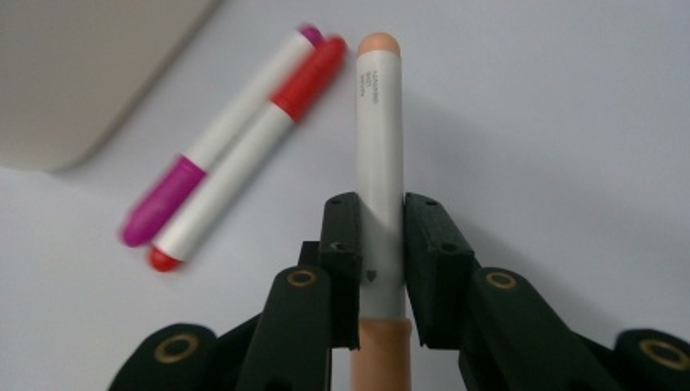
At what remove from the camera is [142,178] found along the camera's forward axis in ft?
0.590

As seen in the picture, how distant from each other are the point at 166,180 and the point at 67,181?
0.229ft

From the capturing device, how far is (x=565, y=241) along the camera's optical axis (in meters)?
0.144

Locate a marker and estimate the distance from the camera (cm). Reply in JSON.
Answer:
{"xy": [379, 153], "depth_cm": 9.6}

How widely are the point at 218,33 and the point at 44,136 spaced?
99 mm

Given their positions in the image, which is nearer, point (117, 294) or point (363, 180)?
point (363, 180)

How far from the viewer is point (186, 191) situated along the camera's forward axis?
0.527 feet

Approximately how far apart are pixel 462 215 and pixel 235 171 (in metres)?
0.103

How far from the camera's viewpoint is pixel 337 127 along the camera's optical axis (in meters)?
0.171

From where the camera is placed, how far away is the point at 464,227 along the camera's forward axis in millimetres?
152

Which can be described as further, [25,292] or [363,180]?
[25,292]

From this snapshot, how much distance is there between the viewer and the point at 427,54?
0.579 feet

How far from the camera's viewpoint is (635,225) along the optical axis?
0.467 feet

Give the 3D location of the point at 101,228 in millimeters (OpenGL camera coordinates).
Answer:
(-121, -17, -175)

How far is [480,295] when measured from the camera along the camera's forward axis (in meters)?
0.064

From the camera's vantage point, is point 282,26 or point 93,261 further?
point 282,26

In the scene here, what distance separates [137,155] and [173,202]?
0.046 meters

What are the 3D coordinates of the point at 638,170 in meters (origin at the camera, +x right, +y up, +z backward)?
(0.124, 0.011, -0.148)
